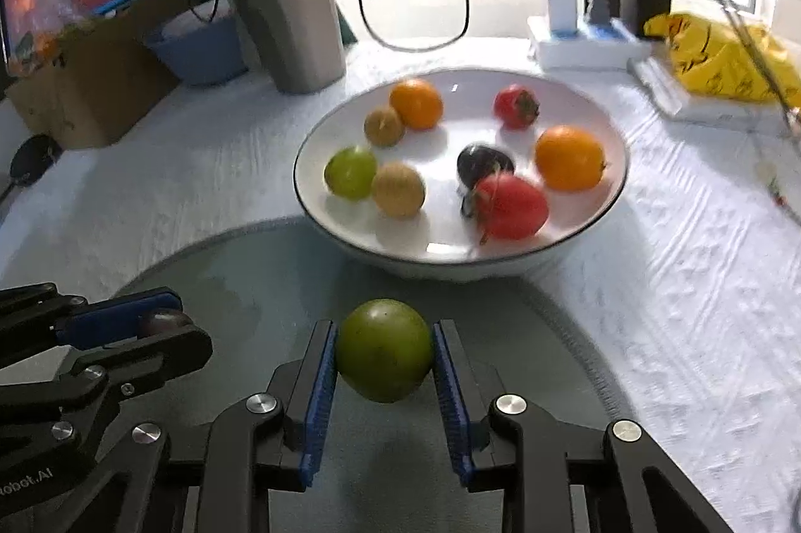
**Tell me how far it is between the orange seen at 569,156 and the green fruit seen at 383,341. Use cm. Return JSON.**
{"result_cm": 12.5}

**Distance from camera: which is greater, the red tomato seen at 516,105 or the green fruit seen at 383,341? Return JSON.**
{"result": "red tomato"}

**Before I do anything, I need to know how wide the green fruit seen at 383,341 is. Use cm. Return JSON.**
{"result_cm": 2.9}

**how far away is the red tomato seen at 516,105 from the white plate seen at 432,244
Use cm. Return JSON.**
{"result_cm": 10.5}

